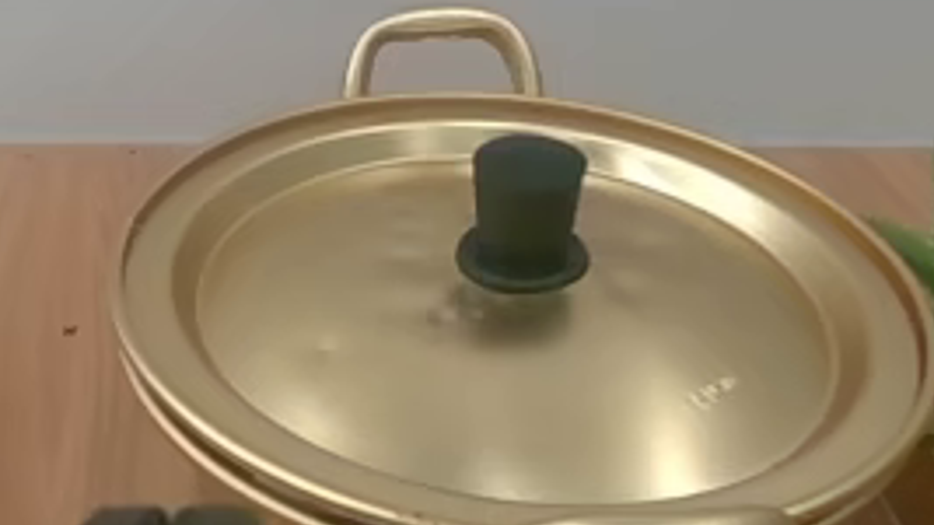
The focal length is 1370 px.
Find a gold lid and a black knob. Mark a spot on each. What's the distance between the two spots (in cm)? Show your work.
Gold lid: pixel (739, 355), depth: about 27.3 cm
Black knob: pixel (519, 250), depth: about 27.8 cm
Difference in the image plane: about 4.8 cm
Depth difference = 27.8 - 27.3 = 0.5 cm
Straight-line distance = sqrt(difference in the image plane^2 + depth difference^2) = sqrt(4.8^2 + 0.5^2) = 4.8 cm
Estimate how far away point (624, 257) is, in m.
0.299
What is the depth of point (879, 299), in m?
0.287
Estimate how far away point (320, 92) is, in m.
0.484
